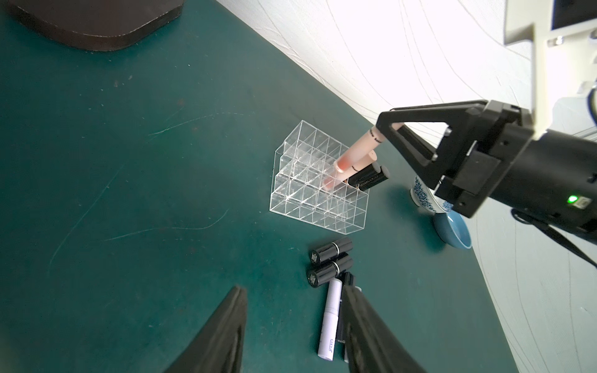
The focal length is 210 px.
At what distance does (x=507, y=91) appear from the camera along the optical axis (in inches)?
20.30

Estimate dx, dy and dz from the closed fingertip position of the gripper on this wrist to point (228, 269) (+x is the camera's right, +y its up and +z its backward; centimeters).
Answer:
(-6.9, -3.5, -12.1)

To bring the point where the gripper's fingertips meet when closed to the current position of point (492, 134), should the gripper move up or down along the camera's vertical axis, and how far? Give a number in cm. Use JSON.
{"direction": "up", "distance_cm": 7.9}

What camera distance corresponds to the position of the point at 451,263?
0.52 m

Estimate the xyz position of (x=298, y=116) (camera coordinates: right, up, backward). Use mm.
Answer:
(7, 113, -392)

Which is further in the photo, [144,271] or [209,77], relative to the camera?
[209,77]

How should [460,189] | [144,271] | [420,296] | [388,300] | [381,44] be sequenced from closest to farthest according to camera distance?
[460,189], [144,271], [388,300], [420,296], [381,44]

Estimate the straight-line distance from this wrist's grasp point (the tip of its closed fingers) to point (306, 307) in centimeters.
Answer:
18.0

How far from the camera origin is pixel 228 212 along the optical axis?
0.787ft

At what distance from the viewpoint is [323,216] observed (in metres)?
0.32

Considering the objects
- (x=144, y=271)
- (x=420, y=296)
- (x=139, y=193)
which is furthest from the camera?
(x=420, y=296)

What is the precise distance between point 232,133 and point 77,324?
0.719 feet

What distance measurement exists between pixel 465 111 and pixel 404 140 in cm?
4.3

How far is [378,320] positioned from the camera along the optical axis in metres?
0.07

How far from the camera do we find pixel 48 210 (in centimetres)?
15.8

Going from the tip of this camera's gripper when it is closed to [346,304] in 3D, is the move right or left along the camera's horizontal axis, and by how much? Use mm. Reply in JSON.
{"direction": "right", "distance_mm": 22}

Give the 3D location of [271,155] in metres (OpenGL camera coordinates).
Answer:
(-0.035, 0.035, -0.312)

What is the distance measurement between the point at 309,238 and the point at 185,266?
0.16m

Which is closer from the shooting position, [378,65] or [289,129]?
[289,129]

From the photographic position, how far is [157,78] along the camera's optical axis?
253 millimetres

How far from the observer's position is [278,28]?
41.3 cm

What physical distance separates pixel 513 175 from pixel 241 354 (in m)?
0.19

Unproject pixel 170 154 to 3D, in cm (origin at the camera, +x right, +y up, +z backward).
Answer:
(-13.5, 2.6, -22.7)

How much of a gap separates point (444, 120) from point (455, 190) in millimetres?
49

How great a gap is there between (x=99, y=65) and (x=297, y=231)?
0.28 meters

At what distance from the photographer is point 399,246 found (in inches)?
16.44
